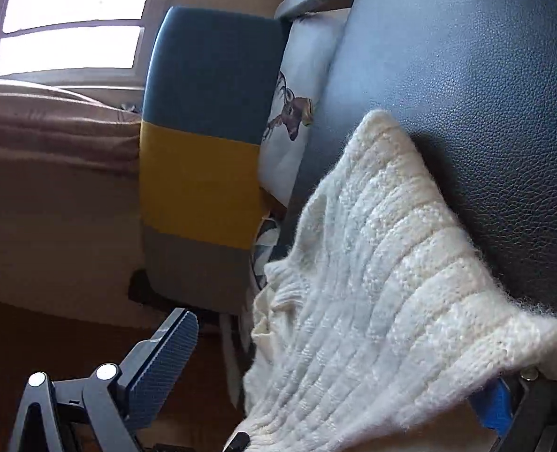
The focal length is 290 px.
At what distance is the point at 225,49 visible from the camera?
0.696m

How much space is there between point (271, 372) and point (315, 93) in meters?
0.503

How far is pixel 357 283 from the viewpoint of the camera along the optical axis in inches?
6.02

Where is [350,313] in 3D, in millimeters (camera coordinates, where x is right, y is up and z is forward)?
(43, -54, 167)

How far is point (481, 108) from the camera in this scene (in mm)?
106

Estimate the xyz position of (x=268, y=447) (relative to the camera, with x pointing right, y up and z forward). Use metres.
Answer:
(-0.020, -0.251, 0.260)

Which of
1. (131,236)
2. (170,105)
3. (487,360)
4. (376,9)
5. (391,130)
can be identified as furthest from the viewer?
(131,236)

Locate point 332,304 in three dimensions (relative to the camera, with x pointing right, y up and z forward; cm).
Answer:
(3.7, -5.5, 19.4)

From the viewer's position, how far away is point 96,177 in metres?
1.050

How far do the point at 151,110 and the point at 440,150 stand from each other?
87.3 cm

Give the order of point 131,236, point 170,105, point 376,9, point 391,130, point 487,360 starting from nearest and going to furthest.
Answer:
point 487,360, point 391,130, point 376,9, point 170,105, point 131,236

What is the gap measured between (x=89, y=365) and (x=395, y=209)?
1.842m

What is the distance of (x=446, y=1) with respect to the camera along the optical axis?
11.7 cm

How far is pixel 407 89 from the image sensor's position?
0.529 ft

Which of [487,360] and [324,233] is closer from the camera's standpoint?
[487,360]

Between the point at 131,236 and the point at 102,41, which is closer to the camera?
the point at 102,41

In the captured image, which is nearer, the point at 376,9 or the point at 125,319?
the point at 376,9

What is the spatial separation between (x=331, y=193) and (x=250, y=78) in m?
0.685

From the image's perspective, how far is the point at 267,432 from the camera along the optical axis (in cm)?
28.1

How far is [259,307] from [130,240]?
3.611 feet

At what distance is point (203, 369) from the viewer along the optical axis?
146.0 cm

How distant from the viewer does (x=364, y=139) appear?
14.4 centimetres

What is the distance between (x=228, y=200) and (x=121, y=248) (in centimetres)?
70.6
